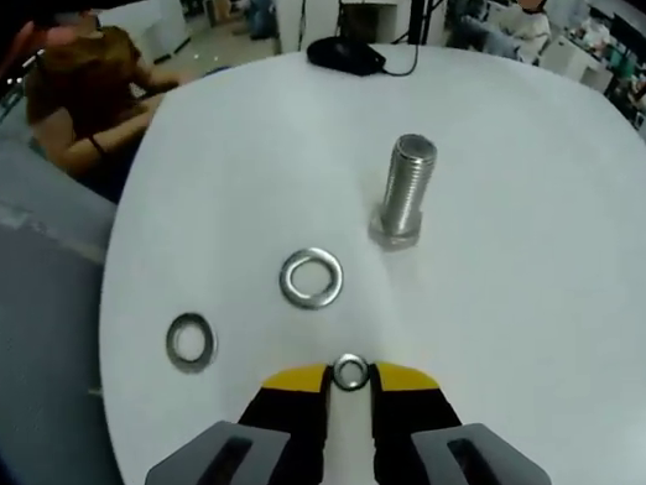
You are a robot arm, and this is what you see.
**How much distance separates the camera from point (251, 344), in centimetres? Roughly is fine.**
13

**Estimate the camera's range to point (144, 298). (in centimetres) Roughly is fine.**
15

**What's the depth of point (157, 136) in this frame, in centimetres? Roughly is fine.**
25

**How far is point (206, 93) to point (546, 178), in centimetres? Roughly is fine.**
40

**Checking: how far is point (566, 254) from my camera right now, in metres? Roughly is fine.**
0.14

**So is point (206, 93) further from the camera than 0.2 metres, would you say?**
yes

